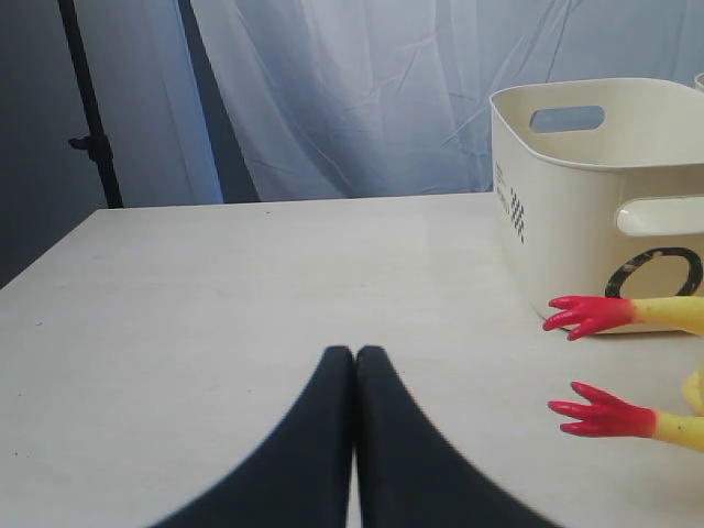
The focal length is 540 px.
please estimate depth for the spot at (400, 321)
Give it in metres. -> 0.460m
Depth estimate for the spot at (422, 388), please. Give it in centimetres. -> 38.9cm
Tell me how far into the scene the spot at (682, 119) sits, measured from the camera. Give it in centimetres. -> 49.1cm
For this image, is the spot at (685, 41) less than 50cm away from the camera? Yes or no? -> no
